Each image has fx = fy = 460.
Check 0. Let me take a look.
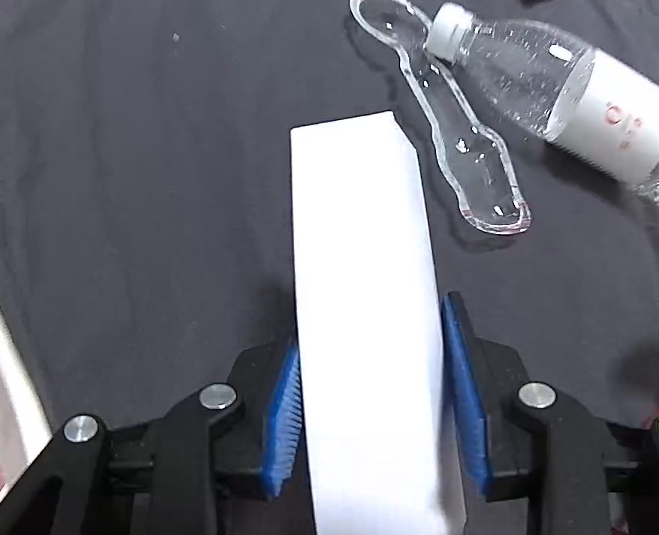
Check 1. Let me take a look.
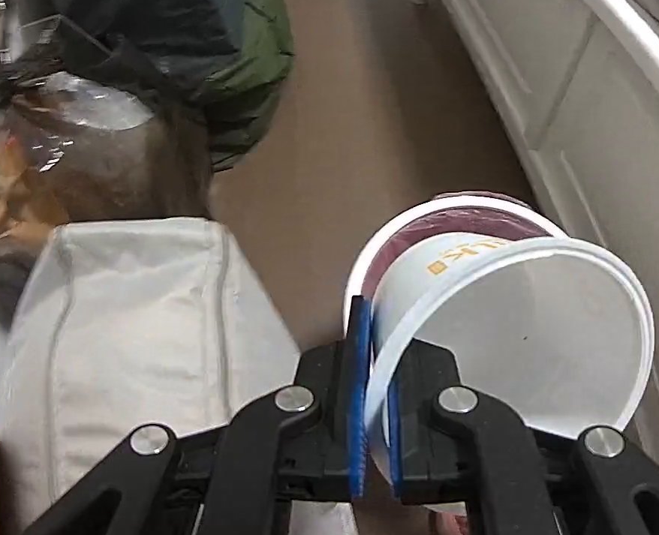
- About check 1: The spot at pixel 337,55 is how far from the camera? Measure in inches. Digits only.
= 39.4
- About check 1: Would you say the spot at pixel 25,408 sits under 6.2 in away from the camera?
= nope
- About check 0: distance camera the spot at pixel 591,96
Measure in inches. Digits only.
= 7.8
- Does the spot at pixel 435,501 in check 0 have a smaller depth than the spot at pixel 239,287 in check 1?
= yep
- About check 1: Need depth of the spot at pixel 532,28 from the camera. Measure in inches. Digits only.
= 22.9
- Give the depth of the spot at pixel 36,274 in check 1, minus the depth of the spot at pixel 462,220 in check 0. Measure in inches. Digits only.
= 3.8
